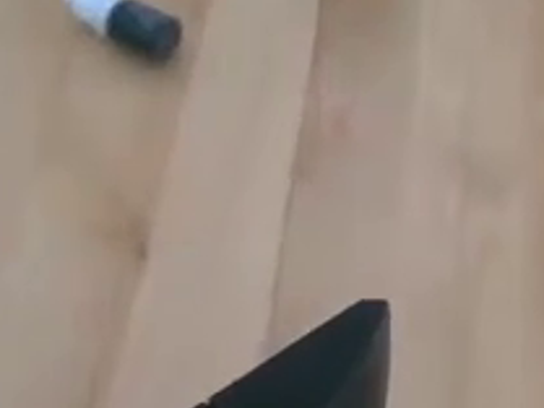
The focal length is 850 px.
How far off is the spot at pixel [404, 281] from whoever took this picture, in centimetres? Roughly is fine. I'd estimate 31 centimetres.
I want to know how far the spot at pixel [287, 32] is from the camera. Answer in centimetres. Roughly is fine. Close to 37 centimetres.
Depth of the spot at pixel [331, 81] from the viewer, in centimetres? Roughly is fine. The camera is 36 centimetres from the spot at pixel [331, 81].
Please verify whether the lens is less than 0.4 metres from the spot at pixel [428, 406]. Yep.
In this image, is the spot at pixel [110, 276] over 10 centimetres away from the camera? Yep.
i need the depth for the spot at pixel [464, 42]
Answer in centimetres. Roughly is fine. Maybe 37 centimetres.
